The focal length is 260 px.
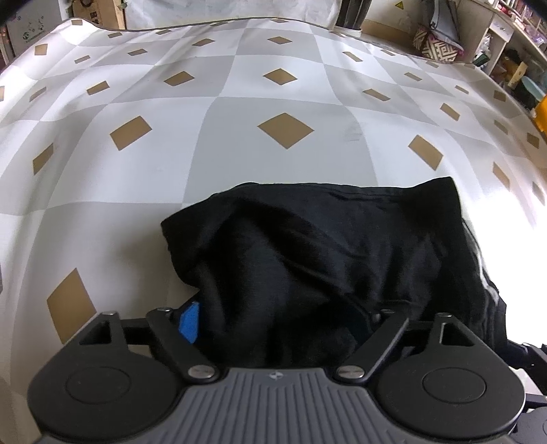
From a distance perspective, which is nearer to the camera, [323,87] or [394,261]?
[394,261]

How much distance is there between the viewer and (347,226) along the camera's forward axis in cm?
15.1

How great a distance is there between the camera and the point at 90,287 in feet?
0.499

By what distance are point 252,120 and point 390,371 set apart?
251 millimetres

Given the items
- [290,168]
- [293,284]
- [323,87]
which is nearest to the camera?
[293,284]

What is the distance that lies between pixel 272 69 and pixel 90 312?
424mm

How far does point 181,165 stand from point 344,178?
0.146 meters

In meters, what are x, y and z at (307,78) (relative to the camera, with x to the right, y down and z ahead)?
(0.055, -0.266, 0.364)

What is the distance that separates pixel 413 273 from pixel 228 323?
4.68 inches

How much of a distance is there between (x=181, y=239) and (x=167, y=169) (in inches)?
4.01

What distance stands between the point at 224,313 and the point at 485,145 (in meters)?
0.488

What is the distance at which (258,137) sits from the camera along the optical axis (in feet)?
0.764

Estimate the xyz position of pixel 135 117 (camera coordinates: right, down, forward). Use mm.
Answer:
(-164, -141, 242)

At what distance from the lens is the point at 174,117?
24.3cm

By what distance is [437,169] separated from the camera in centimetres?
24.4

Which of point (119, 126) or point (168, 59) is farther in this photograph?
point (168, 59)

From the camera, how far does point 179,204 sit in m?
0.193

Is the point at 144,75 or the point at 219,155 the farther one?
the point at 144,75

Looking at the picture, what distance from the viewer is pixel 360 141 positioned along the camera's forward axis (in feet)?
0.804

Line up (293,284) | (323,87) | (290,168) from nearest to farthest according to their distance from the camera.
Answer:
(293,284)
(290,168)
(323,87)

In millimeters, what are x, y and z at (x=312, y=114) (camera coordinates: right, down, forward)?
(42, -138, 261)

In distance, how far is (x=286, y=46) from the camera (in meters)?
0.422

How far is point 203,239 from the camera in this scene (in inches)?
5.27
